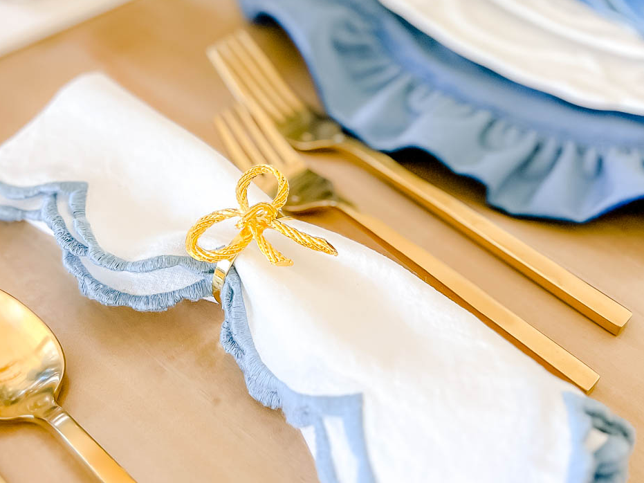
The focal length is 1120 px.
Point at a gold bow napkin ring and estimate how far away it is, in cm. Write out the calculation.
Pixel: (251, 229)
Edges: (189, 254), (282, 214)
Span in pixels = sqrt((282 - 189)^2 + (254 - 214)^2) = 101 px
Actual span: about 3.1 cm
Distance = focal length * actual span / span in pixels = 1120 * 3.1 / 101 = 34.4 cm
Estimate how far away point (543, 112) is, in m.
0.44
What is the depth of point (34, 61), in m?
0.48
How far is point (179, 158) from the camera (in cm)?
38.2
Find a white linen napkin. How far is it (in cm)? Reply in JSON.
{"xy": [331, 360], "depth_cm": 31.7}
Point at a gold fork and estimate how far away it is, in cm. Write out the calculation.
Pixel: (449, 208)
Edges: (207, 52), (622, 326)
Span in pixels = sqrt((622 - 207)^2 + (326 - 52)^2) = 497 px
Actual span: about 19.4 cm
Distance = focal length * actual span / span in pixels = 1120 * 19.4 / 497 = 43.7 cm
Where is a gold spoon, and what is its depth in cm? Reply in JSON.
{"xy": [30, 390], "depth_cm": 34.4}
